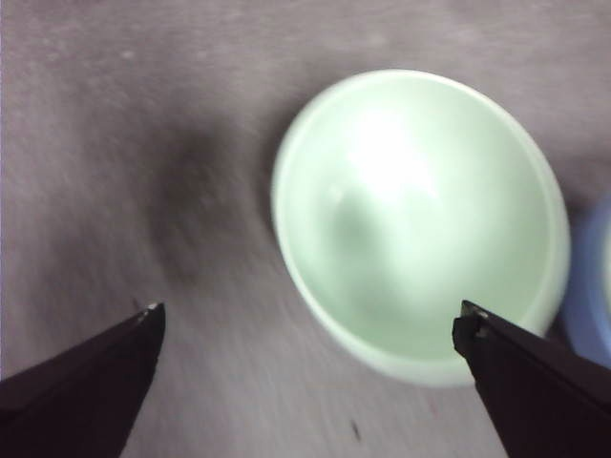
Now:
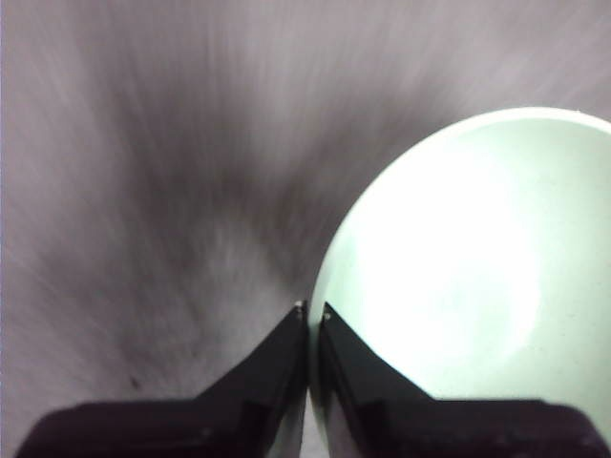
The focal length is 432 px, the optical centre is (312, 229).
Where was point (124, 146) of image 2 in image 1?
[121, 93]
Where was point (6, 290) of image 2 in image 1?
[11, 223]
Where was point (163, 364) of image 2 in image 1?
[163, 291]
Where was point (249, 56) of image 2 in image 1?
[237, 13]
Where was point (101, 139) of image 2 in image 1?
[100, 87]
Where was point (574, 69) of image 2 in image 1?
[537, 28]
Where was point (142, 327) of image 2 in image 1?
[143, 257]
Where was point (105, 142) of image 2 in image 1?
[103, 89]
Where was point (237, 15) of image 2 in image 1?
out of view
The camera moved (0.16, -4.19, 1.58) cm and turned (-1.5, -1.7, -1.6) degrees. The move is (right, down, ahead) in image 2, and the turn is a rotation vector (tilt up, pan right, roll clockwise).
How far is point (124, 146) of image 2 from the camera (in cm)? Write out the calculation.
Same point in image 1: (121, 93)
Lens distortion: small
Corrected for the turn = (121, 93) rotated by (1.5, 1.7, 1.6) degrees = (139, 77)
Shift in y = 77 - 146 = -69 px
Pixels from centre = 77 - 229 = -152 px
Depth = (focal length · move down - pixels from centre · move ahead) / shift = (432 · (-4.19) - (-152) · 1.58) / (-69) = (-1810.08 - (-240.16)) / (-69) = -1569.92 / (-69) = 22.8 cm
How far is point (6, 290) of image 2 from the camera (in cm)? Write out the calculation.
Same point in image 1: (11, 223)
Lens distortion: small
Corrected for the turn = (11, 223) rotated by (1.5, 1.7, 1.6) degrees = (30, 204)
Shift in y = 204 - 290 = -86 px
Pixels from centre = 204 - 229 = -25 px
Depth = (focal length · move down - pixels from centre · move ahead) / shift = (432 · (-4.19) - (-25) · 1.58) / (-86) = (-1810.08 - (-39.5)) / (-86) = -1770.58 / (-86) = 20.6 cm
